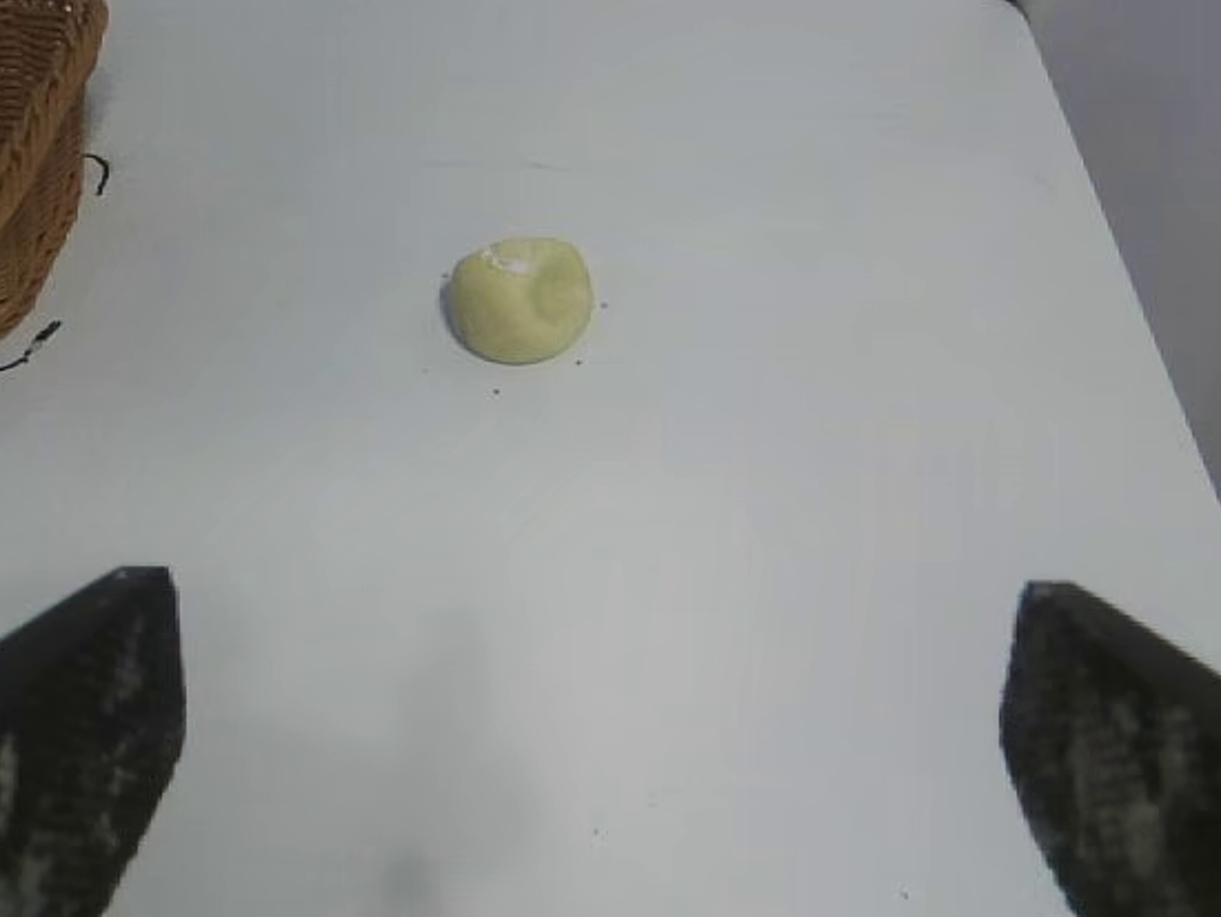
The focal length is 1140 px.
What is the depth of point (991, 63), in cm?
61.4
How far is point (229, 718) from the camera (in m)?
0.365
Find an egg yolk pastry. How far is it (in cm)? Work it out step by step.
Position in the image: (522, 300)
Opposite edges: (506, 241), (530, 363)
Apparent size = √((530 - 506)² + (363 - 241)²) = 124 px
Physical size ≈ 5.1 cm
Distance = focal length · physical size / apparent size = 1140 · 5.1 / 124 = 46.9 cm
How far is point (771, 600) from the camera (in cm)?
39.1
